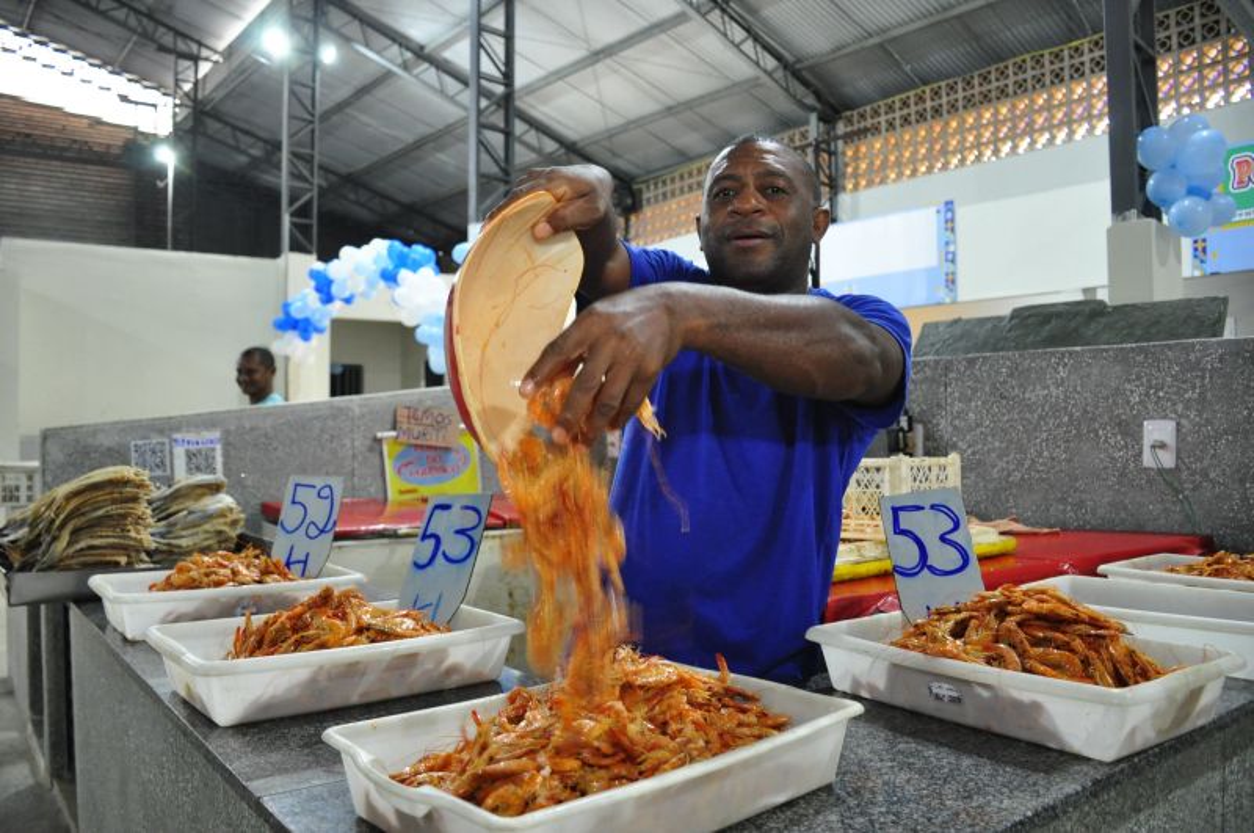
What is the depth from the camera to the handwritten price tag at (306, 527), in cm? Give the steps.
Edges: (322, 476), (299, 578)
True span across the view: about 23.0 cm
Span in pixels = sqrt((322 - 299)^2 + (578 - 476)^2) = 105 px
Focal length: about 920 px
Distance = focal length * true span / span in pixels = 920 * 23.0 / 105 = 201.5 cm
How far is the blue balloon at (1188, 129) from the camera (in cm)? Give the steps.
Edges: (1170, 136), (1204, 116)
True span across the view: about 23.5 cm
Span in pixels = sqrt((1204 - 1170)^2 + (136 - 116)^2) = 39 px
Distance = focal length * true span / span in pixels = 920 * 23.5 / 39 = 554.4 cm
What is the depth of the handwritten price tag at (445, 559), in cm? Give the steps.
Edges: (476, 493), (437, 624)
True span across the view: about 22.9 cm
Span in pixels = sqrt((476 - 437)^2 + (624 - 493)^2) = 137 px
Distance = focal length * true span / span in pixels = 920 * 22.9 / 137 = 153.8 cm
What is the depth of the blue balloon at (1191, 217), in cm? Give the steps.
Edges: (1165, 217), (1212, 217)
True span across the view: about 28.7 cm
Span in pixels = 1212 - 1165 = 47 px
Distance = focal length * true span / span in pixels = 920 * 28.7 / 47 = 561.8 cm
